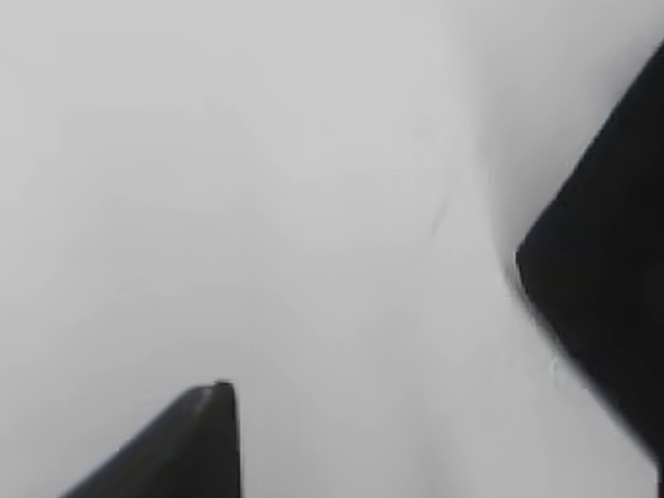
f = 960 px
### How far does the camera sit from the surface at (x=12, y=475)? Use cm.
Roughly 23.7 centimeters.

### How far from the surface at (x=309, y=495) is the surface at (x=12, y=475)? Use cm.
Around 6.9 centimeters, point to point.

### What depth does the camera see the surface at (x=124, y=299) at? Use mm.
The depth is 259 millimeters.

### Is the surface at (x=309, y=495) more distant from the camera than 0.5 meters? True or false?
false

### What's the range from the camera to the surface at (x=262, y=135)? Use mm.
It's 288 millimeters away.

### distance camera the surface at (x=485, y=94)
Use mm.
308 millimeters, roughly.

